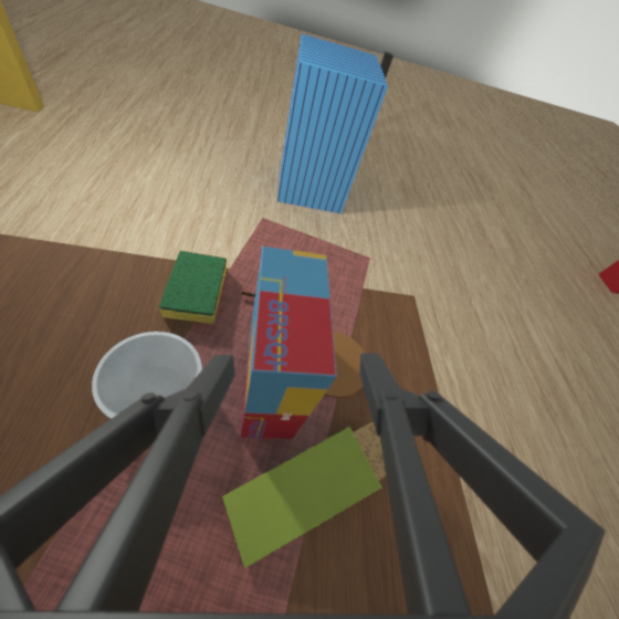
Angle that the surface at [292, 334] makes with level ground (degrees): 0
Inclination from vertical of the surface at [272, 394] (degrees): 0
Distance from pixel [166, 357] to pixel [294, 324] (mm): 203
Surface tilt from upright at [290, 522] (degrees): 70
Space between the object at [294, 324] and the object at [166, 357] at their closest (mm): 46
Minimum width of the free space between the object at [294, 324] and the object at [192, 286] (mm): 53
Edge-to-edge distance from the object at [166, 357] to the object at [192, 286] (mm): 46
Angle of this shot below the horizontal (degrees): 52
